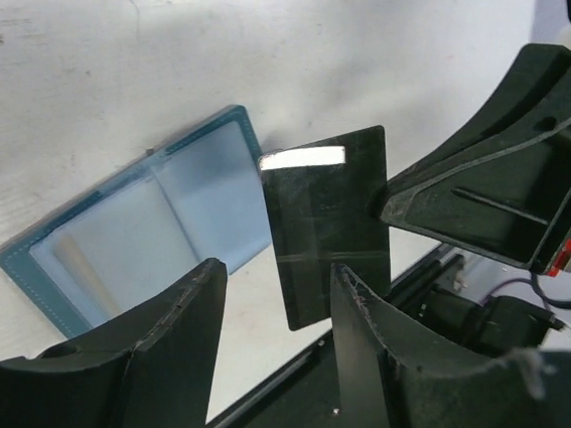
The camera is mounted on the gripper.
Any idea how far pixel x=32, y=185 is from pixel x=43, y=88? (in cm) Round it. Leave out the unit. 5
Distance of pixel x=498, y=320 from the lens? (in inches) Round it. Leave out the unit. 19
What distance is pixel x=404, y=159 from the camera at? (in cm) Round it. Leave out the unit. 45
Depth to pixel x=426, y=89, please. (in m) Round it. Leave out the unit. 0.44
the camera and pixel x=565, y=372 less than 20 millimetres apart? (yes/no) no
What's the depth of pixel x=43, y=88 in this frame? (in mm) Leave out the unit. 205
